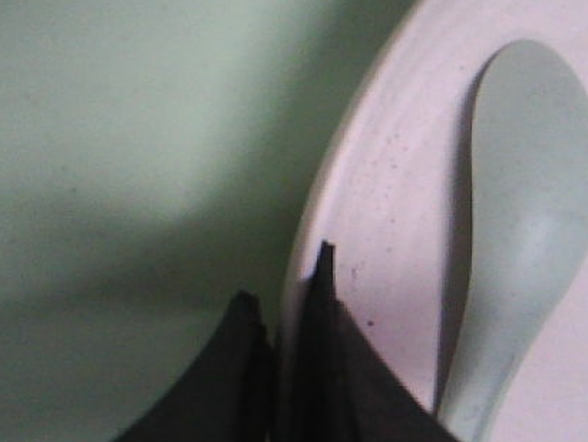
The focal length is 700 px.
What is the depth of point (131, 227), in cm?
13.2
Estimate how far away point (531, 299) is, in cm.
17.8
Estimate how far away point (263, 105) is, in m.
0.147
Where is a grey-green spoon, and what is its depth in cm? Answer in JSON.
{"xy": [538, 157], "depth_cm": 17.5}
